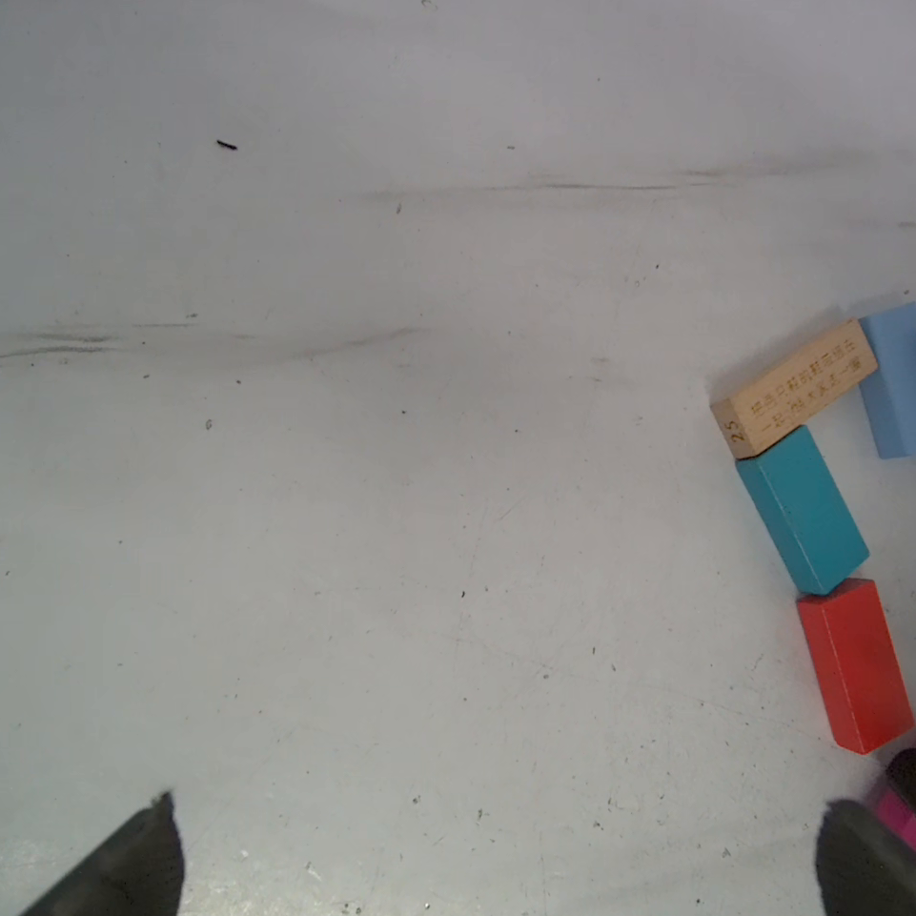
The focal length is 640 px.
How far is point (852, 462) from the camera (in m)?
0.286
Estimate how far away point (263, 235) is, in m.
0.221
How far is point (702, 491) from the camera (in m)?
0.263
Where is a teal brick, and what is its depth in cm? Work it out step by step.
Pixel: (790, 482)
Edge pixels: (771, 447), (840, 582)
Apparent size = √((840 − 771)² + (582 − 447)²) = 152 px
Physical size ≈ 5.9 cm
Depth = focal length × physical size / apparent size = 640 × 5.9 / 152 = 24.8 cm
